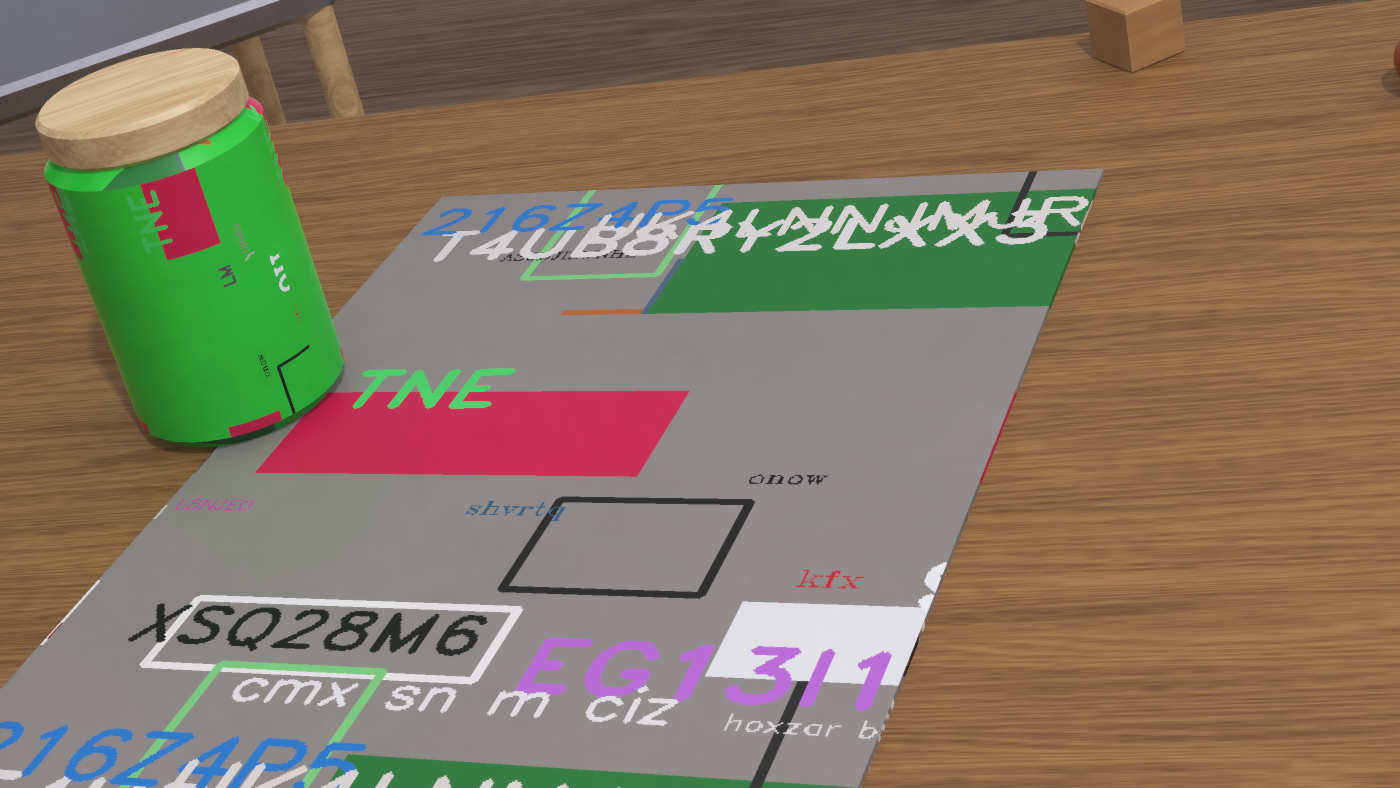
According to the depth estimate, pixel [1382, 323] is 72.9cm from the camera.
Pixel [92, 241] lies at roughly 77.7cm from the camera.
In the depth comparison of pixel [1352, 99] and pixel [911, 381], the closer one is pixel [911, 381].
